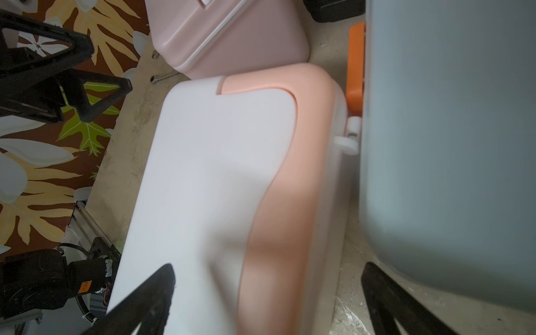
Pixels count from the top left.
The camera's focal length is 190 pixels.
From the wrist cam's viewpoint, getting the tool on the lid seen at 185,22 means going up.
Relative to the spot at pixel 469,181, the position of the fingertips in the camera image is lower.
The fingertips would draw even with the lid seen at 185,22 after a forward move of 16.1 cm.
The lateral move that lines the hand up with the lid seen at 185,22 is 8.2 cm to the left.
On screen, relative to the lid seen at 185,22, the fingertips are lower.
